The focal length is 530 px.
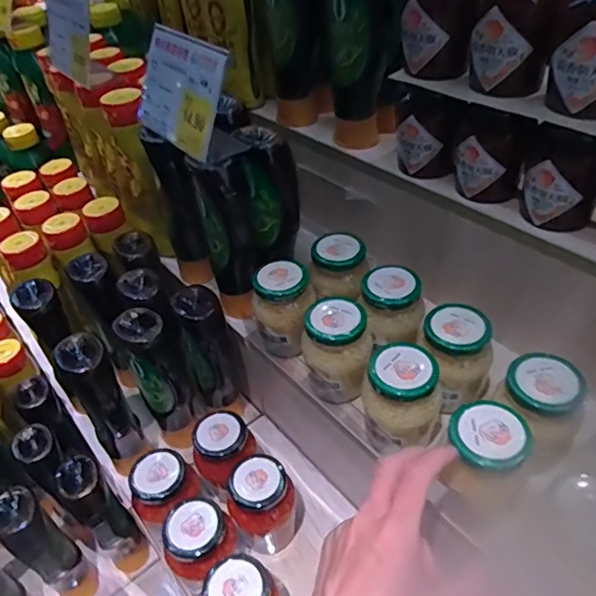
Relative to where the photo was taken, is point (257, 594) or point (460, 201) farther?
point (460, 201)

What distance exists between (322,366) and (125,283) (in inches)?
10.93

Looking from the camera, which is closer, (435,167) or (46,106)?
(435,167)

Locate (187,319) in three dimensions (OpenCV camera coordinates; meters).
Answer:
(-0.124, 0.024, 0.596)

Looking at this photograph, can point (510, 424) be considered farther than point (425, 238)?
No

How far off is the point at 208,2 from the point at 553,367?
59.0 centimetres

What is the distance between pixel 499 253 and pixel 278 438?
0.360m

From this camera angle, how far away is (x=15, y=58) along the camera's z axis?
90.5 centimetres

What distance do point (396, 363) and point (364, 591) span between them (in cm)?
19.0

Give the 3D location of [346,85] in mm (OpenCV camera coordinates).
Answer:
(55, -241, 602)

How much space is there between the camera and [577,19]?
0.379 meters

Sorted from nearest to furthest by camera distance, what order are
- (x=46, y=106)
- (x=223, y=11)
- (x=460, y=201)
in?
(x=460, y=201) < (x=223, y=11) < (x=46, y=106)

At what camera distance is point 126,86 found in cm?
67.4

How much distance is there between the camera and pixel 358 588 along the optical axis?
0.315 meters

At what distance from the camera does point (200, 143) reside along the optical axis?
51.2 cm

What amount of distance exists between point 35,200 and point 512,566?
77.3cm

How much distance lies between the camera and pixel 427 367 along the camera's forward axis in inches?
17.57

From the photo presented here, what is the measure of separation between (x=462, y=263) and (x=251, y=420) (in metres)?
0.359

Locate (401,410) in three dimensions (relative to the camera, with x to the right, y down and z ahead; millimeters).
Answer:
(87, 95, 448)

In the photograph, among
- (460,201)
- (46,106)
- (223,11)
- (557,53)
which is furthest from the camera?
(46,106)

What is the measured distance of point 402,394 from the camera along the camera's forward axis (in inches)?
17.41

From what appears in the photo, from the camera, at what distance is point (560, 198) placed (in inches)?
17.87

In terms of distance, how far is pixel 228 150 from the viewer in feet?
1.716
